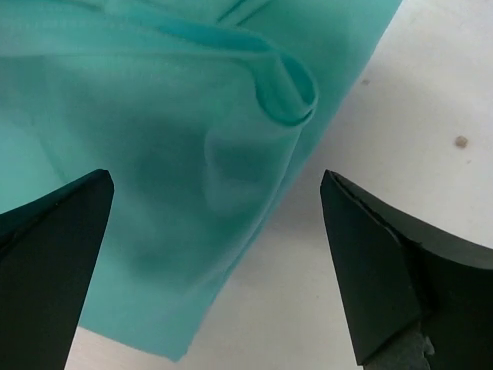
need to line the fingers up with the fabric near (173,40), which way, left or right?
A) left
B) right
A

